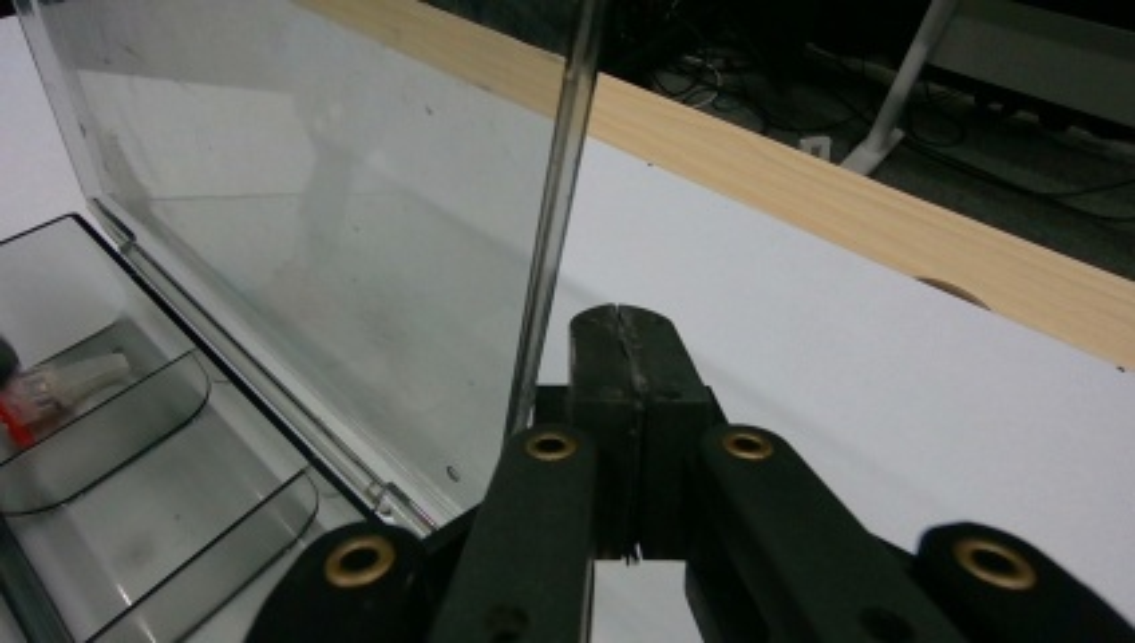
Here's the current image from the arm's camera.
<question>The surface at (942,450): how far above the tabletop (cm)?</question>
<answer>0.0cm.</answer>
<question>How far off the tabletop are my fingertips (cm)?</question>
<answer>7.6cm.</answer>
